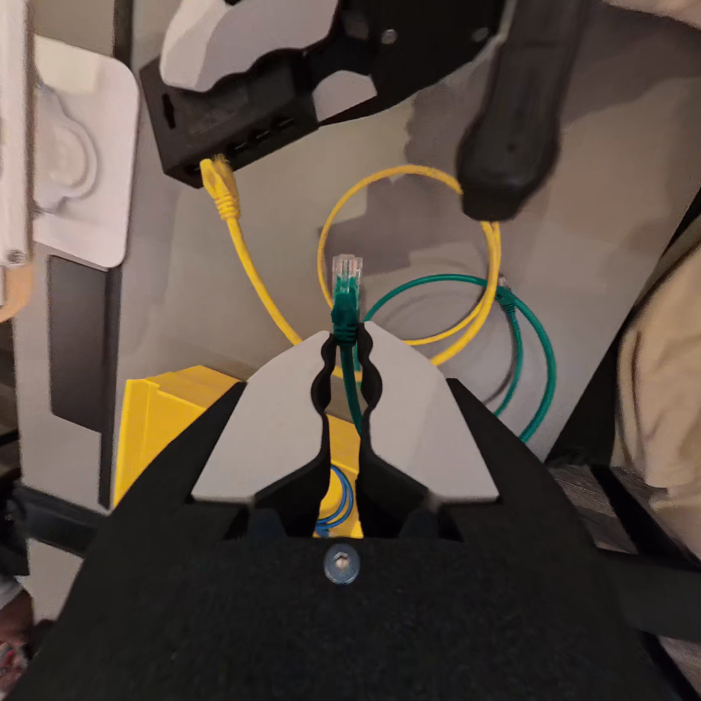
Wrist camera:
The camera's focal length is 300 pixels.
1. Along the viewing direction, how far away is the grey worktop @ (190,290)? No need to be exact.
About 38 cm
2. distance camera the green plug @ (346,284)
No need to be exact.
About 14 cm
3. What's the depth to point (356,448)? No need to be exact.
About 33 cm
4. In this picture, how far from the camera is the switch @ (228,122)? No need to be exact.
About 14 cm
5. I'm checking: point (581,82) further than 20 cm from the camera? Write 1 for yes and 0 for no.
1
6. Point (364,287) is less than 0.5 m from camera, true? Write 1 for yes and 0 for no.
1
